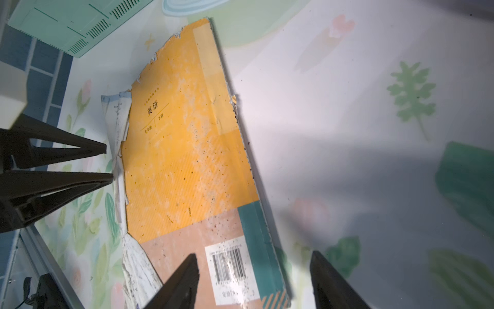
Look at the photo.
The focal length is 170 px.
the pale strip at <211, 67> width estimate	0.022 metres
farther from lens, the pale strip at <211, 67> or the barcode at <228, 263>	The pale strip
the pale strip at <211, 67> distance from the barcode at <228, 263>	0.172 metres
